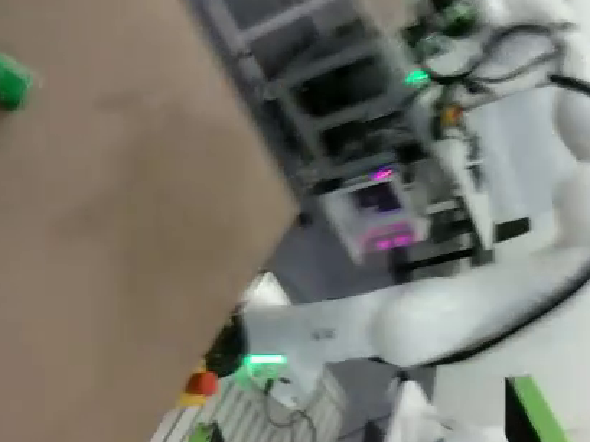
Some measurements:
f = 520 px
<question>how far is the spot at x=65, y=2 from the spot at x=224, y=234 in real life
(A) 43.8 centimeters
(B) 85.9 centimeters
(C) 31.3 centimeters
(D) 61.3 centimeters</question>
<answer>(A)</answer>
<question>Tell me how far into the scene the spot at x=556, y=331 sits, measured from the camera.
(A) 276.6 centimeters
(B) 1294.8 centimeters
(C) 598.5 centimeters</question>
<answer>(A)</answer>
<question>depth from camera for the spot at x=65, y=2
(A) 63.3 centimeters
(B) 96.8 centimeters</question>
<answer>(A)</answer>
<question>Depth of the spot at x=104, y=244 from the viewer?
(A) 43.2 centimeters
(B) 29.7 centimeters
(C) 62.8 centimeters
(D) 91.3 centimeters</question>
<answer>(C)</answer>
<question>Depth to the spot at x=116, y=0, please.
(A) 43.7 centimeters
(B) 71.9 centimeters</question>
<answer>(B)</answer>
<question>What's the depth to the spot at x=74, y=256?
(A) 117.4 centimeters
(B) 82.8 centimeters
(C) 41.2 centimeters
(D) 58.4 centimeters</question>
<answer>(D)</answer>
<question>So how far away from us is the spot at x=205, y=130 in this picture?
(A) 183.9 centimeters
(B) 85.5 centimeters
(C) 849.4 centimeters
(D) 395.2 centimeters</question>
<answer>(B)</answer>
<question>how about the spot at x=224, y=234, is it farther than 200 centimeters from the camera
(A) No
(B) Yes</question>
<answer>(A)</answer>
